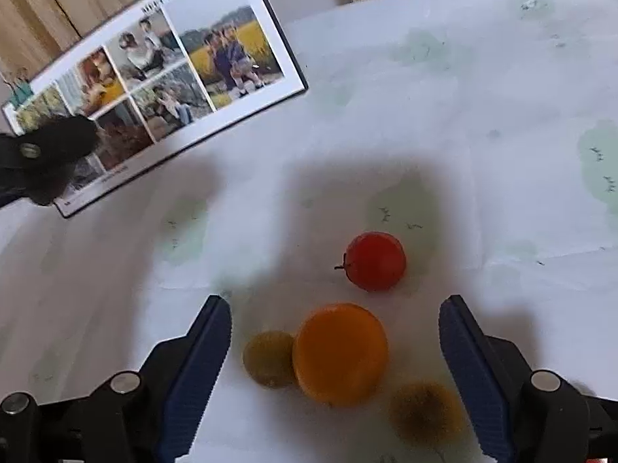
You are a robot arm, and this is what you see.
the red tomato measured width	28 millimeters.
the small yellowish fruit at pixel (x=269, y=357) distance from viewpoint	153 millimeters.
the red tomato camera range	171 millimeters.
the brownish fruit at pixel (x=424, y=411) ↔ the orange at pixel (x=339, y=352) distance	37 millimeters.
